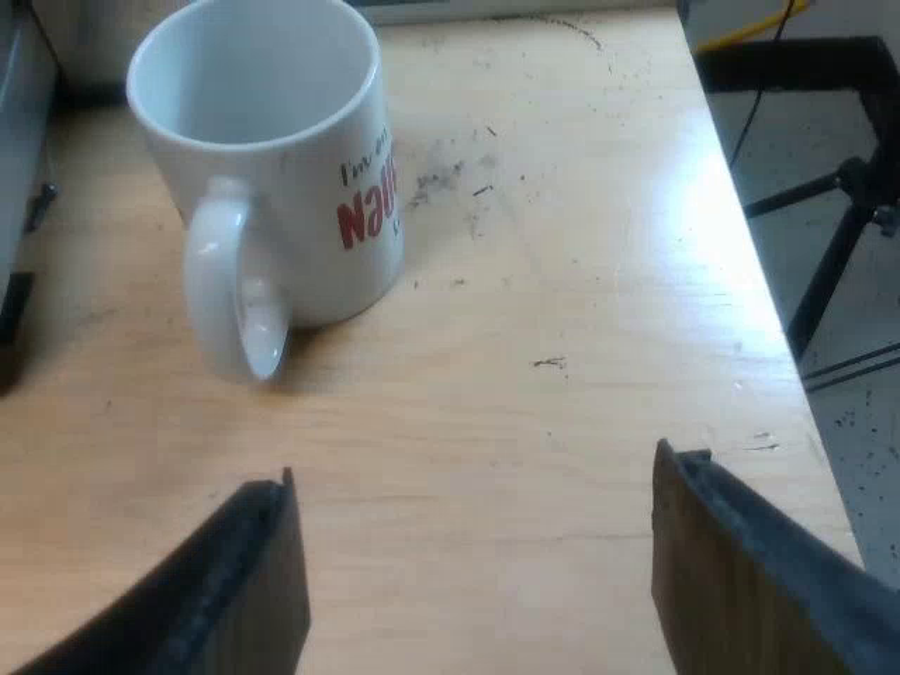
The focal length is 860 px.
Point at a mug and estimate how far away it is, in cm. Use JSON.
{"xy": [258, 97], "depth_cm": 33.7}
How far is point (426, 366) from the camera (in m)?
0.332
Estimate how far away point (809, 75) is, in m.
1.636
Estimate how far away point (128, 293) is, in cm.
35.6
